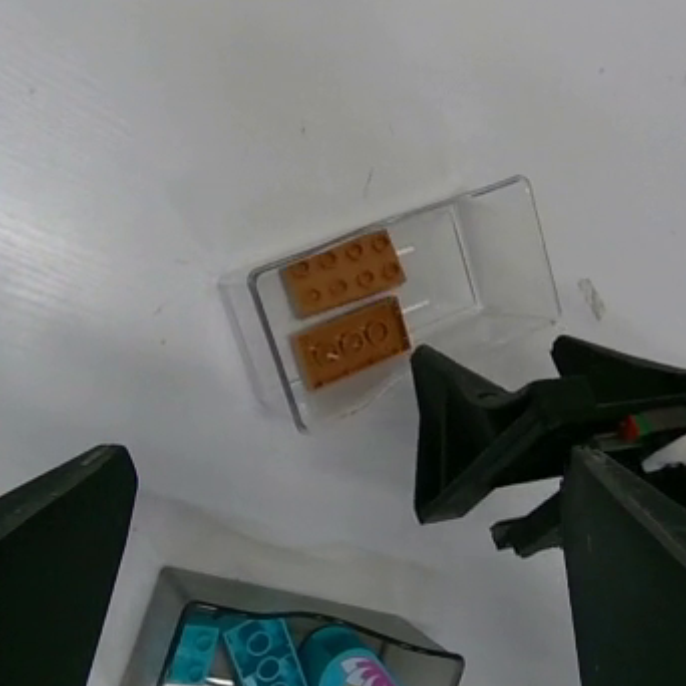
**Question:** Before I do anything, I need to know how wide the orange lego at pixel (344, 346) is.
A) 0.3 in B) 2.7 in C) 1.2 in D) 0.6 in
**Answer:** C) 1.2 in

**Question:** What's the overall length of the orange lego at pixel (344, 346)?
A) 5.1 in B) 10.4 in C) 2.5 in
**Answer:** C) 2.5 in

**Question:** distance camera the orange lego at pixel (344, 346)
A) 16.7 in B) 5.2 in C) 9.3 in D) 2.9 in
**Answer:** A) 16.7 in

